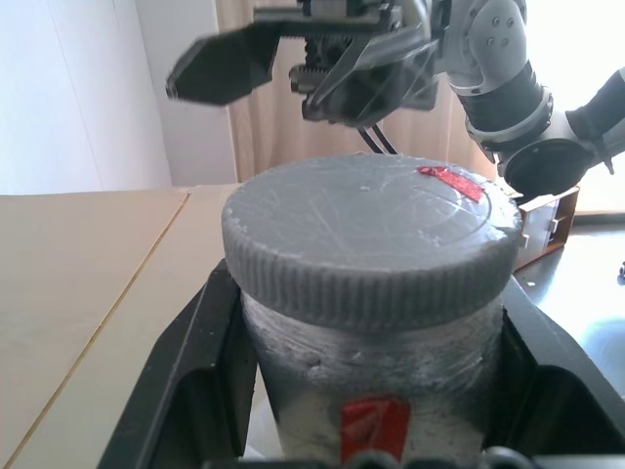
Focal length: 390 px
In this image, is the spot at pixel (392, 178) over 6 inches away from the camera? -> nope
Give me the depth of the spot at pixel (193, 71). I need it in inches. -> 6.2 inches
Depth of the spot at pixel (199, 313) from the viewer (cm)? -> 6.9 centimeters
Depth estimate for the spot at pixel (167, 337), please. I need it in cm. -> 6.5 centimeters
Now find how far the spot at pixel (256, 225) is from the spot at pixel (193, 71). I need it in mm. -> 122 millimeters
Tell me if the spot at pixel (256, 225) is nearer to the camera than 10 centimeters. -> yep
